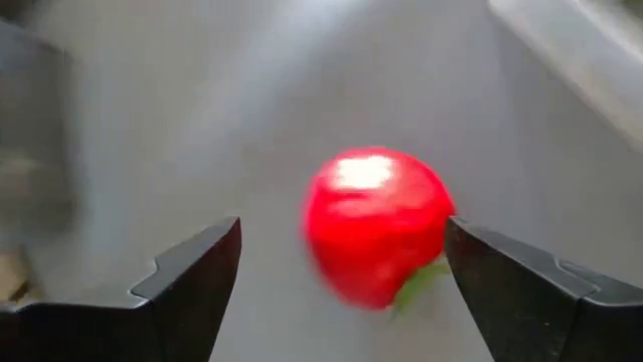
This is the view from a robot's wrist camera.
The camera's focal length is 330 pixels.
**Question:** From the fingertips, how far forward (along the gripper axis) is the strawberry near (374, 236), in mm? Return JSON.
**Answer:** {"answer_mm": 15}

